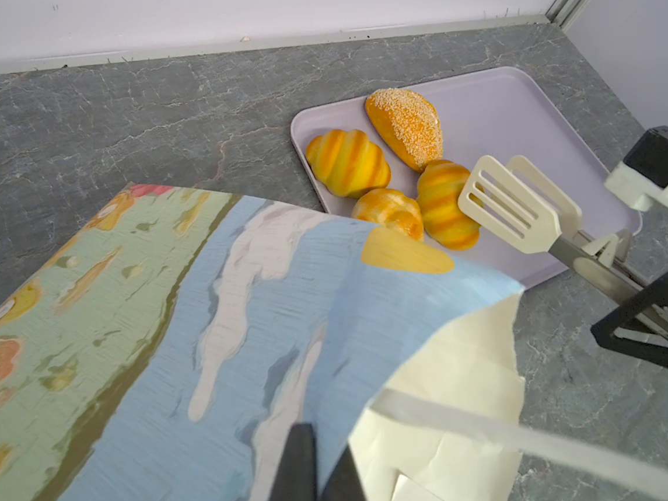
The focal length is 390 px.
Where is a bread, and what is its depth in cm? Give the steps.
Pixel: (400, 112)
Edges: (384, 89), (433, 159)
Size in the image = √((433 − 384)² + (159 − 89)²) = 85 px
True size ≈ 9.5 cm
Depth = focal length × true size ÷ size in the image = 390 × 9.5 ÷ 85 = 43.6 cm
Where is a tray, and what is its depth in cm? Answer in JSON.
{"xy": [501, 119], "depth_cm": 53.1}
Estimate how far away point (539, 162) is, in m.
0.506
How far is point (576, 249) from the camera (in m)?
0.304
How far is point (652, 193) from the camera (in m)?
0.255
